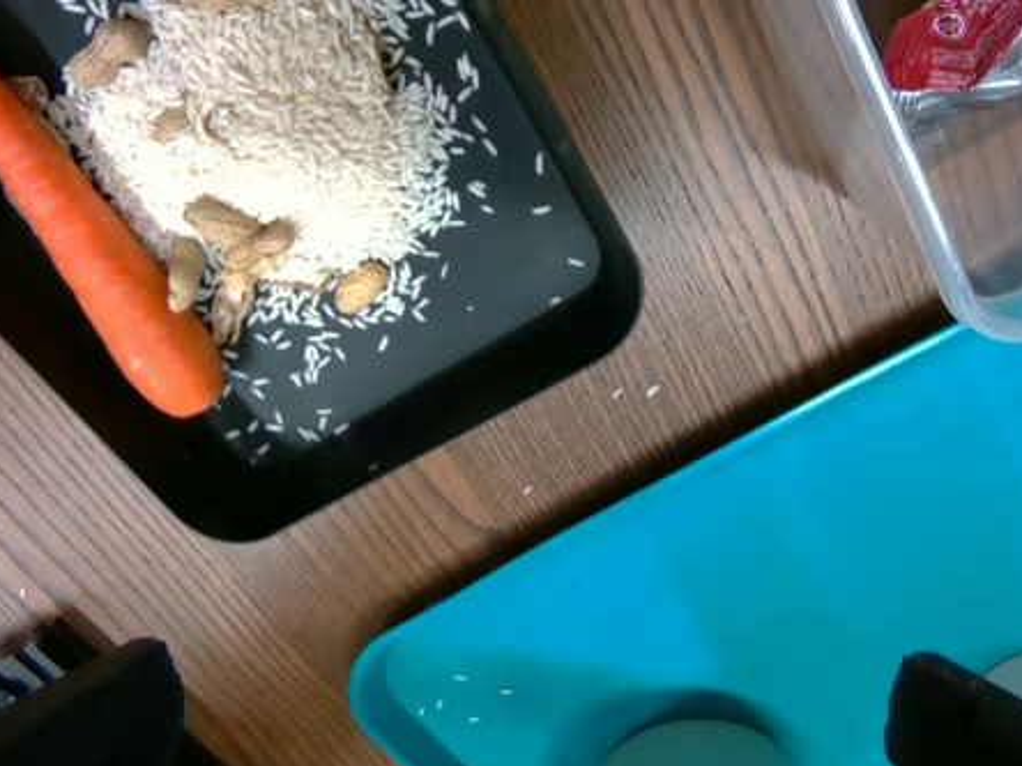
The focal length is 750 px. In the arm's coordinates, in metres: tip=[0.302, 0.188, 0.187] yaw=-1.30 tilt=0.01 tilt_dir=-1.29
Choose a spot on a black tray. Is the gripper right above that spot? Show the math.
Black tray: pixel (505, 341)
Going straight down, the gripper lands at: (529, 273)
Gap right in the image: about -0.008 m
Gap up in the image: about -0.026 m
Image right, in the arm's axes = (cos(yaw), sin(yaw)) = (cos(-1.30), sin(-1.30)) = (0.267, -0.964)
Image up, in the arm's axes = (-sin(yaw), cos(yaw)) = (0.964, 0.267)
Move = gap right * image right + gap up * image up = -0.008 * (0.267, -0.964) + (-0.026) * (0.964, 0.267) = (-0.027, 0.001) m
Target = tip + move = (0.302, 0.188) + (-0.027, 0.001) = (0.275, 0.189) m
Distance to move = sqrt((-0.027)^2 + 0.001^2) = 0.027 m
Lined up (within 0.02 m)? 0.027 >= 0.02, so no
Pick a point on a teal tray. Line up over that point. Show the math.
Teal tray: pixel (1002, 504)
Going straight down, the gripper lands at: (529, 273)
Gap right in the image: about 0.198 m
Gap up in the image: about -0.097 m
Image right, in the arm's axes = (cos(yaw), sin(yaw)) = (cos(-1.30), sin(-1.30)) = (0.267, -0.964)
Image up, in the arm's axes = (-sin(yaw), cos(yaw)) = (0.964, 0.267)
Move = gap right * image right + gap up * image up = 0.198 * (0.267, -0.964) + (-0.097) * (0.964, 0.267) = (-0.041, -0.217) m
Target = tip + move = (0.302, 0.188) + (-0.041, -0.217) = (0.261, -0.029) m
Distance to move = sqrt((-0.041)^2 + (-0.217)^2) = 0.221 m
Lined up to begin with (within 0.02 m)? 0.221 >= 0.02, so no
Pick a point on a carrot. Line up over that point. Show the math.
Carrot: pixel (157, 341)
Going straight down, the gripper lands at: (529, 273)
Gap right in the image: about -0.125 m
Gap up in the image: about -0.016 m
Image right, in the arm's axes = (cos(yaw), sin(yaw)) = (cos(-1.30), sin(-1.30)) = (0.267, -0.964)
Image up, in the arm's axes = (-sin(yaw), cos(yaw)) = (0.964, 0.267)
Move = gap right * image right + gap up * image up = -0.125 * (0.267, -0.964) + (-0.016) * (0.964, 0.267) = (-0.049, 0.116) m
Target = tip + move = (0.302, 0.188) + (-0.049, 0.116) = (0.253, 0.304) m
Distance to move = sqrt((-0.049)^2 + 0.116^2) = 0.126 m
Lined up to begin with (within 0.02 m)? 0.126 >= 0.02, so no
